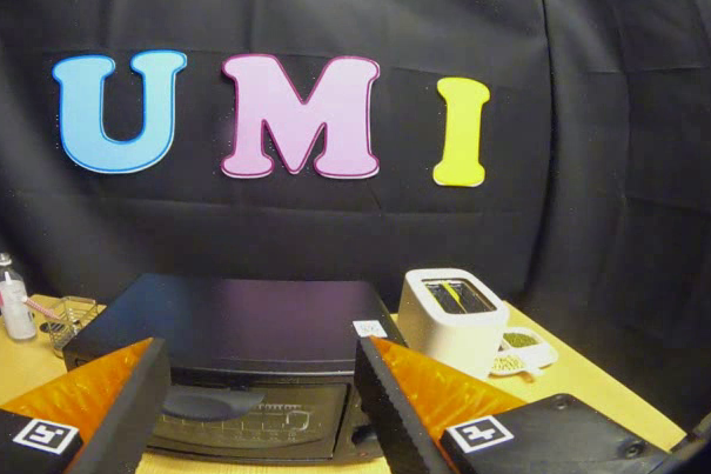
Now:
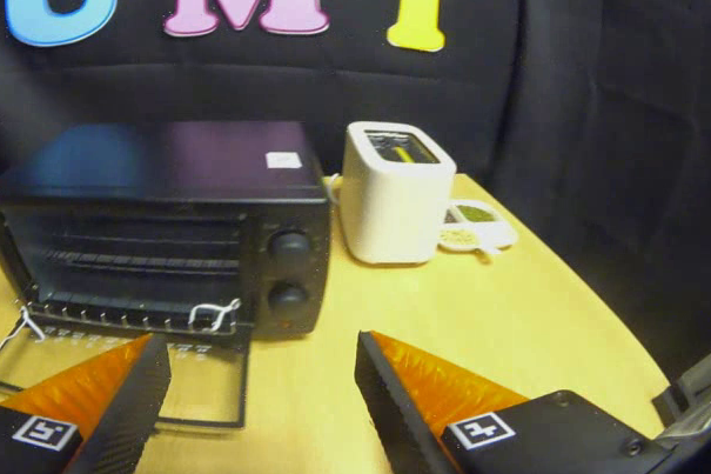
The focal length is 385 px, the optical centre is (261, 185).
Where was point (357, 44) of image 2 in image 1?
[405, 184]
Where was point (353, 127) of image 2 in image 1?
[410, 277]
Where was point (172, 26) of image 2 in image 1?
[229, 167]
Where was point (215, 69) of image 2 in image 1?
[270, 213]
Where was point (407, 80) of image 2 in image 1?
[450, 217]
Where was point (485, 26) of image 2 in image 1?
[522, 152]
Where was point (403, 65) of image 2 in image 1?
[447, 202]
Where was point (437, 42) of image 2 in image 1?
[478, 177]
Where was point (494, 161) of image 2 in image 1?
[529, 282]
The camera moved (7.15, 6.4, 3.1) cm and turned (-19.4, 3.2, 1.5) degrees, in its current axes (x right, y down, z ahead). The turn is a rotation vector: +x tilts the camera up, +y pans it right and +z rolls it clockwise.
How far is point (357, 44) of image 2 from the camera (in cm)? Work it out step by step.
Match in image 1: (405, 184)
Lens distortion: too large to triangulate
Depth by eye ≈ 80.4 cm
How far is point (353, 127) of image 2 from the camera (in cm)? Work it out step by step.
Match in image 1: (410, 277)
Lens distortion: too large to triangulate
Depth by eye ≈ 58.8 cm
